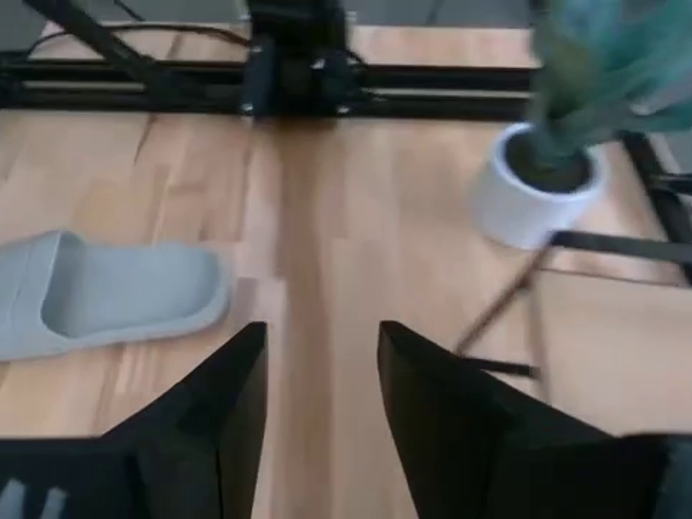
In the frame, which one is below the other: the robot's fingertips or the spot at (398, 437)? the spot at (398, 437)
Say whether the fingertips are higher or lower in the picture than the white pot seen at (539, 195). lower
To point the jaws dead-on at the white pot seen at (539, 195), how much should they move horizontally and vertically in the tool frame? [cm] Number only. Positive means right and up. [20.4, -3.0]
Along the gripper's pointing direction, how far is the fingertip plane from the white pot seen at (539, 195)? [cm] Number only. 29.1
